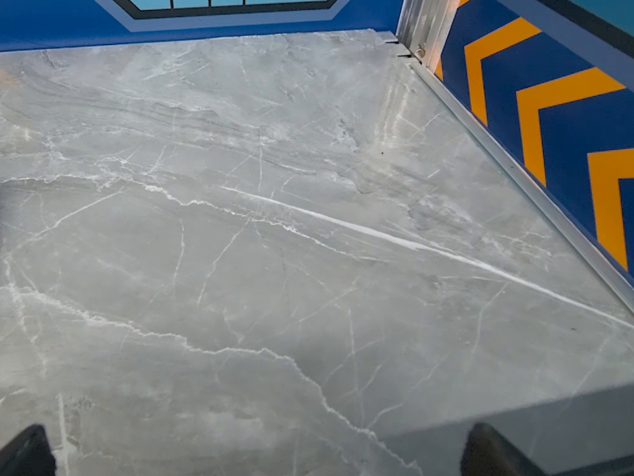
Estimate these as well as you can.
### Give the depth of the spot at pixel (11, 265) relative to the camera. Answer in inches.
7.9 in

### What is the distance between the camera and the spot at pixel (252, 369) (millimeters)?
191 mm

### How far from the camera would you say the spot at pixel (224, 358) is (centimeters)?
19.2 cm

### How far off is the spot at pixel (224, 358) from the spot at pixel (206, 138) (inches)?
6.2 in

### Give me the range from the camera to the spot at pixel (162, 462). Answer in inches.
6.3 in

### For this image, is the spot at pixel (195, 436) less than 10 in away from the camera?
Yes

